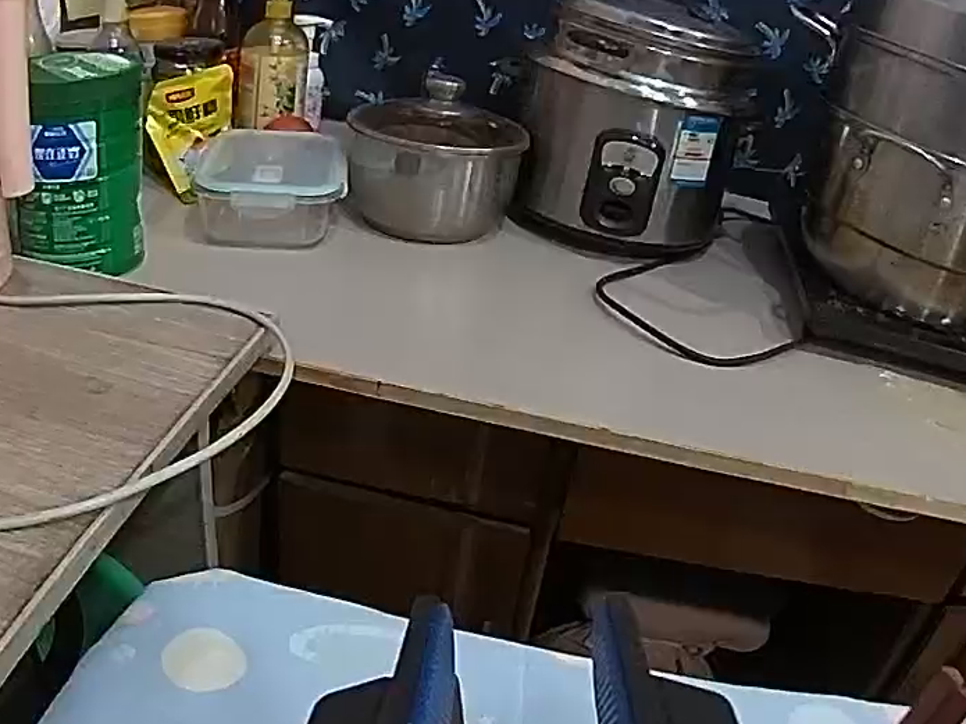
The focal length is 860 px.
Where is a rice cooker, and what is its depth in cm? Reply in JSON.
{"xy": [638, 93], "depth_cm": 79.9}
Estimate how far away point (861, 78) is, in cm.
73.5
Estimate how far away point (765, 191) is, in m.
1.108
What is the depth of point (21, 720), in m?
0.395
